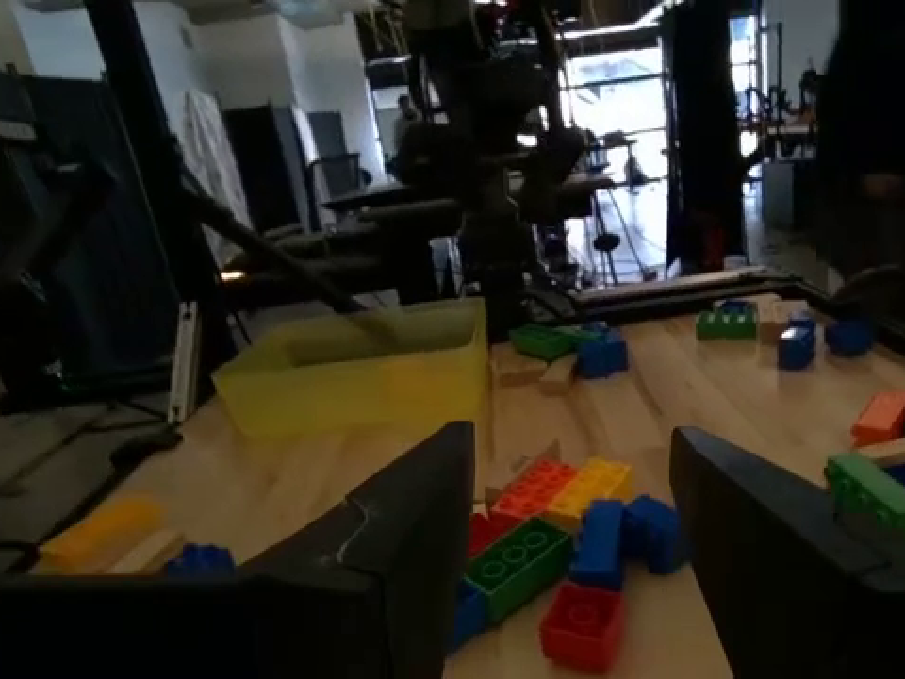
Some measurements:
If the orange brick seen at 885,414 and the green plate brick seen at 521,564 are sorted by x with reverse=True, which ends up last, the orange brick seen at 885,414 or the green plate brick seen at 521,564? -> The green plate brick.
If I put my fingers on the right side of the green plate brick seen at 521,564, from the camera's view, are they between the green plate brick seen at 521,564 and the orange brick seen at 885,414? -> Yes.
